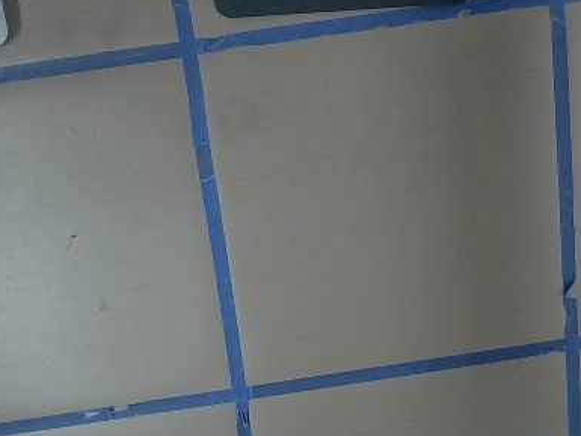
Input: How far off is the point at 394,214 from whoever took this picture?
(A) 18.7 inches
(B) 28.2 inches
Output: A
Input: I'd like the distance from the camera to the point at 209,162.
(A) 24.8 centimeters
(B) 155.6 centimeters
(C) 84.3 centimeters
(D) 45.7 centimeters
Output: D
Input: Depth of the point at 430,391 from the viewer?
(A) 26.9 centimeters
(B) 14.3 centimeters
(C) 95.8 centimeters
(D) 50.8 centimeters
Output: D
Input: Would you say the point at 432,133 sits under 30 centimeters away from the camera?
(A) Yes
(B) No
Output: B
